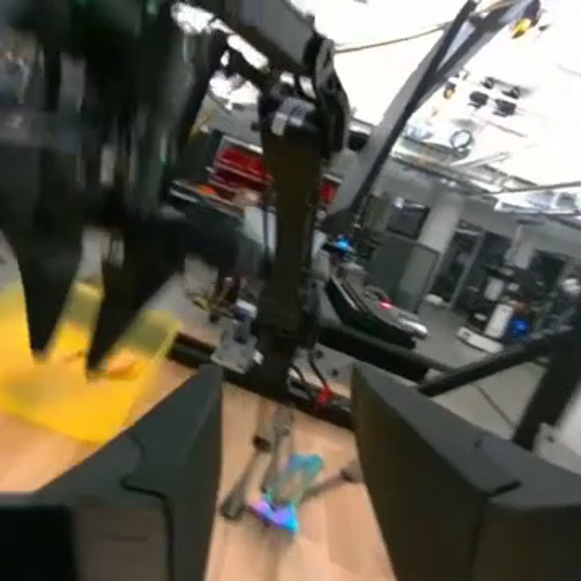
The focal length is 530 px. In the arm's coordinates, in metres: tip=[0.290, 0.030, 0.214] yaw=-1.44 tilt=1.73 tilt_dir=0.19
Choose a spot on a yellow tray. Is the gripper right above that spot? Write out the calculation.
Yellow tray: at (45, 392)
Where the gripper would land: below the picture
Gap right in the picture ≈ -0.129 m
Gap up in the picture ≈ 0.334 m
Picture right, in the arm's axes = (cos(yaw), sin(yaw)) = (cos(-1.44), sin(-1.44)) = (0.130, -0.991)
Picture up, in the arm's axes = (-sin(yaw), cos(yaw)) = (0.991, 0.130)
Move = gap right × picture right + gap up × picture up = -0.129 × (0.130, -0.991) + 0.334 × (0.991, 0.130) = (0.314, 0.171) m
New position = tip + move = (0.290, 0.030) + (0.314, 0.171) = (0.604, 0.201) m
Distance to move = √(0.314² + 0.171²) = 0.358 m
Lined up (within 0.02 m)? 0.358 ≥ 0.02, so no
